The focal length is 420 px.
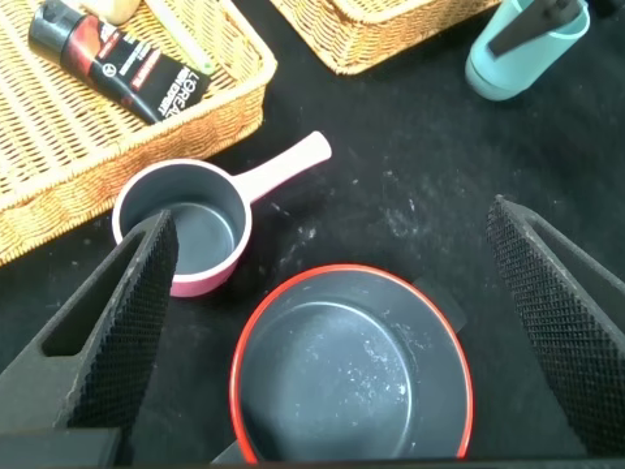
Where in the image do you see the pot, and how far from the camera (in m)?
[345,371], 0.310 m

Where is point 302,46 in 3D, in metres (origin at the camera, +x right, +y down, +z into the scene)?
(-0.010, -0.193, 0.430)

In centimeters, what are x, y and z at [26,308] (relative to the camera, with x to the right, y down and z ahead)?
(-19.3, 5.0, 27.6)

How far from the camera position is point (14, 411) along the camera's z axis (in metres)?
0.065

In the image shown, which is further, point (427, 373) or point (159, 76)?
point (159, 76)

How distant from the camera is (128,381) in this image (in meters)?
0.089

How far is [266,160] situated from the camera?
36.6 centimetres

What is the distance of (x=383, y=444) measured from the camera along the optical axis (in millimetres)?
294

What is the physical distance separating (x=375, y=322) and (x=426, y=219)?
11.2 centimetres

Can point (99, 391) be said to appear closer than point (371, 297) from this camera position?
Yes

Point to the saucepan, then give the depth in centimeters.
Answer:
[190, 228], 32.3 centimeters

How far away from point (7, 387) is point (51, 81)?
1.156 ft

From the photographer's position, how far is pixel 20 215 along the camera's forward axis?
0.251 metres

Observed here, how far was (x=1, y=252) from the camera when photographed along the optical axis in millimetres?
270

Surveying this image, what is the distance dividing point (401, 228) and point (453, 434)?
0.556 ft

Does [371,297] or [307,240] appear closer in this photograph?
[371,297]

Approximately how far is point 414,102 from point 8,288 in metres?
0.390

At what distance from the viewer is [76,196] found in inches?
10.79

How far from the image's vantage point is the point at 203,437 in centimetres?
26.9
